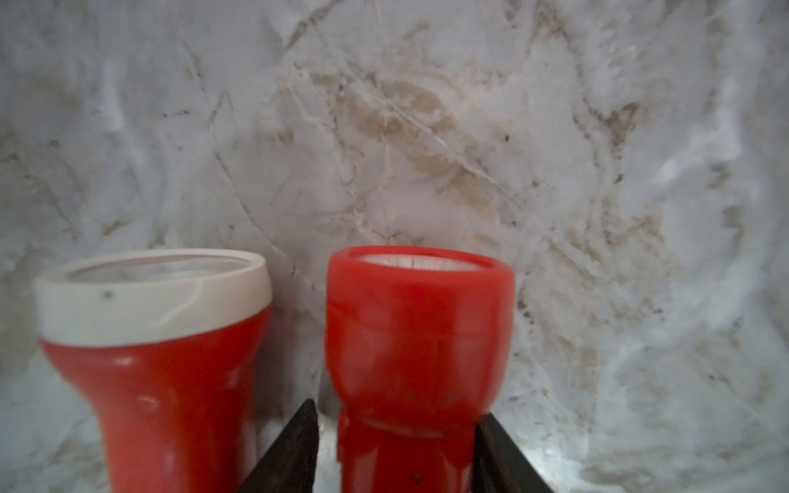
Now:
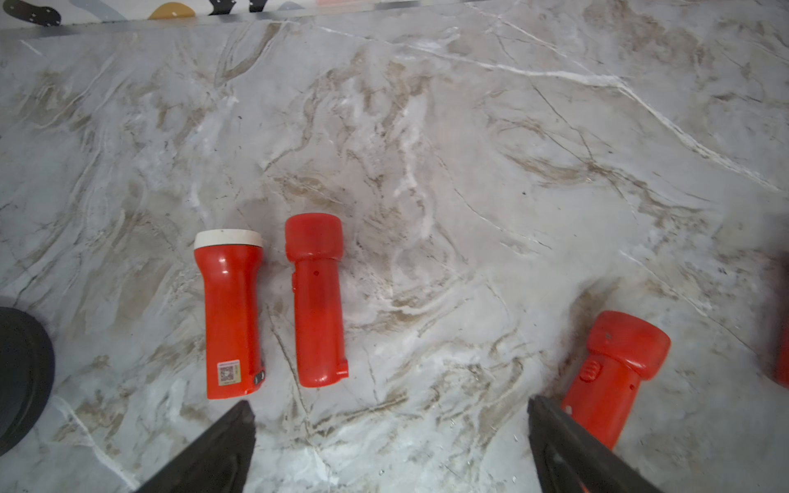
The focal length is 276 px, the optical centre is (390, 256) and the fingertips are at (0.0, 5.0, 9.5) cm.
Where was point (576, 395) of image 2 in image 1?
out of view
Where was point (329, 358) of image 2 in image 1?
out of view
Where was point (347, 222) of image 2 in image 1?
[501, 240]
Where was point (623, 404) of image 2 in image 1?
out of view
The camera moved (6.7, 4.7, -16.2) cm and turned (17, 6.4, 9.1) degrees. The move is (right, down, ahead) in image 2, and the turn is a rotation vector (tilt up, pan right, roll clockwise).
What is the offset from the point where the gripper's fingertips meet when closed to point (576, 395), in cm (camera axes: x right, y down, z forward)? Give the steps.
In image 1: out of view, so can't triangulate
Depth ≈ 20.4 cm
Right of the camera ≈ 13.8 cm
Down from the camera ≈ 9.6 cm
Offset = (right, down, depth) - fingertips = (13.8, 9.6, 20.4) - (0.0, 5.0, 9.5) = (13.8, 4.6, 10.9) cm
Would the fingertips close on that exact spot? no
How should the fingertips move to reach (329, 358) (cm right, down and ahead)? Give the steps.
In image 1: out of view, so can't triangulate
Depth ≈ 20.1 cm
Right of the camera ≈ -4.4 cm
Down from the camera ≈ 6.9 cm
Offset = (right, down, depth) - fingertips = (-4.4, 6.9, 20.1) - (0.0, 5.0, 9.5) = (-4.4, 1.9, 10.6) cm
Would the fingertips close on that exact spot? no
